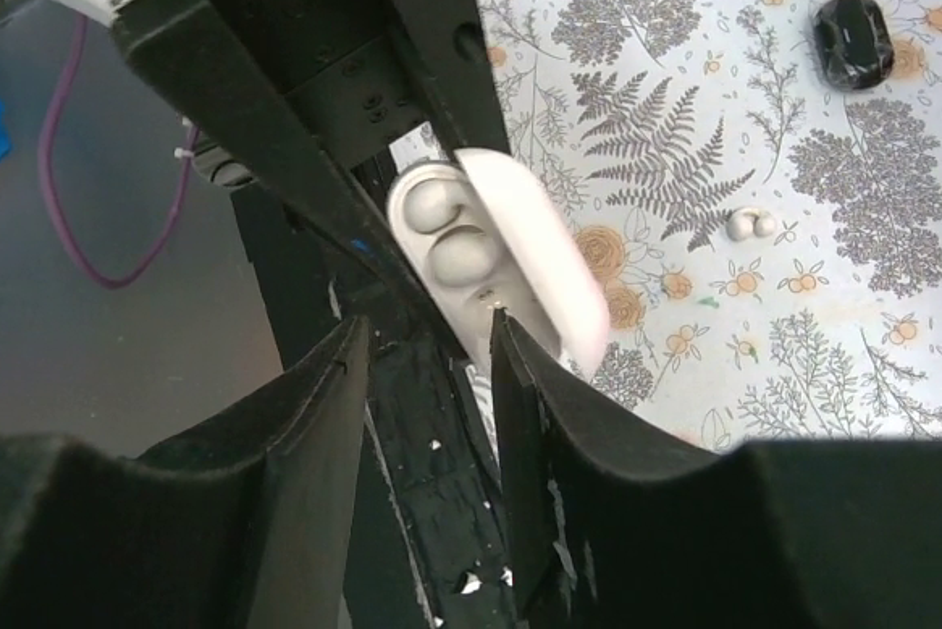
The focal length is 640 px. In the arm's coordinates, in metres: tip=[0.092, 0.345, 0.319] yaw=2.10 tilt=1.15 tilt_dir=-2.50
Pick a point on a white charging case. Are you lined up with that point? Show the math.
White charging case: at (540, 280)
Going straight down, the gripper lands at: (449, 340)
Error right in the picture: about 0.026 m
Error up in the picture: about 0.010 m
Picture right, in the arm's axes = (cos(yaw), sin(yaw)) = (cos(2.10), sin(2.10)) = (-0.505, 0.863)
Picture up, in the arm's axes = (-sin(yaw), cos(yaw)) = (-0.863, -0.505)
Move = error right * picture right + error up * picture up = 0.026 * (-0.505, 0.863) + 0.010 * (-0.863, -0.505) = (-0.022, 0.017) m
Goal = tip + move = (0.092, 0.345) + (-0.022, 0.017) = (0.070, 0.362) m
Distance to move = sqrt((-0.022)^2 + 0.017^2) = 0.028 m
Lined up (within 0.02 m)? 0.028 >= 0.02, so no
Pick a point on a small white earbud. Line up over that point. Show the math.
Small white earbud: at (464, 256)
Going straight down, the gripper lands at: (449, 340)
Error right in the picture: about 0.008 m
Error up in the picture: about 0.019 m
Picture right, in the arm's axes = (cos(yaw), sin(yaw)) = (cos(2.10), sin(2.10)) = (-0.505, 0.863)
Picture up, in the arm's axes = (-sin(yaw), cos(yaw)) = (-0.863, -0.505)
Move = error right * picture right + error up * picture up = 0.008 * (-0.505, 0.863) + 0.019 * (-0.863, -0.505) = (-0.020, -0.003) m
Goal = tip + move = (0.092, 0.345) + (-0.020, -0.003) = (0.072, 0.342) m
Distance to move = sqrt((-0.020)^2 + (-0.003)^2) = 0.02022 m
Lined up before the move (within 0.02 m)? 0.02022 >= 0.02, so no
